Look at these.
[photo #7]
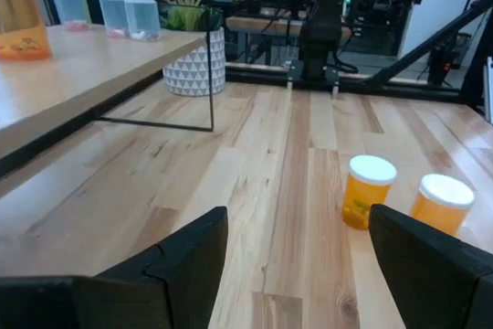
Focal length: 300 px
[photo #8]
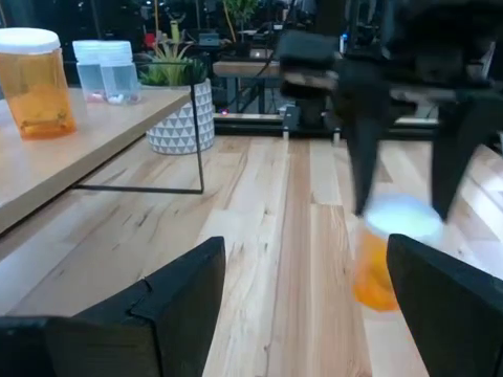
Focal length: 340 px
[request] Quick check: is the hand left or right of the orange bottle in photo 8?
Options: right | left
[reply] left
